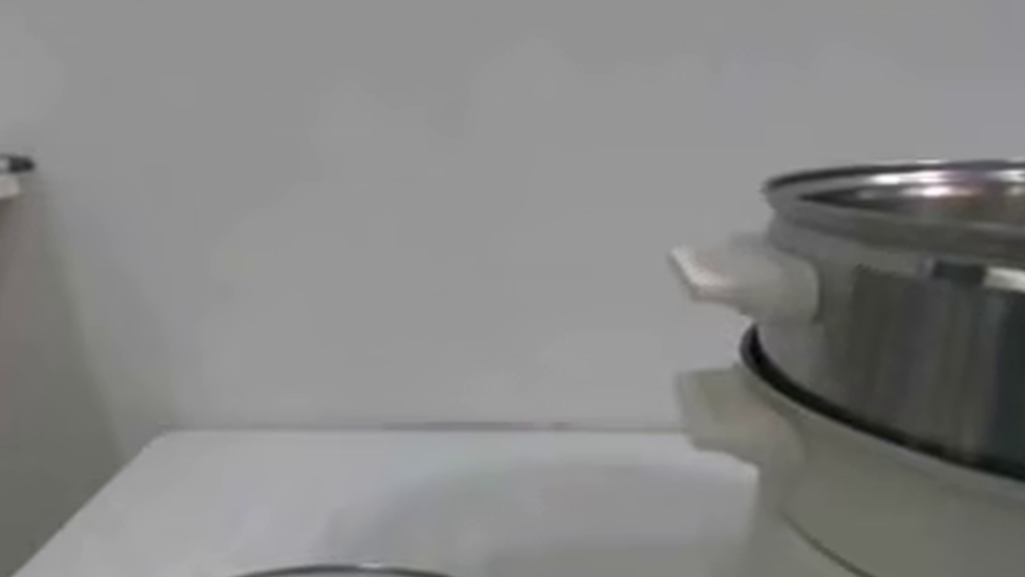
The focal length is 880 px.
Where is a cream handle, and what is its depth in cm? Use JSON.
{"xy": [743, 276], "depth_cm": 32.7}
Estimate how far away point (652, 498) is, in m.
0.585
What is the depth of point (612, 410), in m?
0.701
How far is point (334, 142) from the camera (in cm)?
65.3
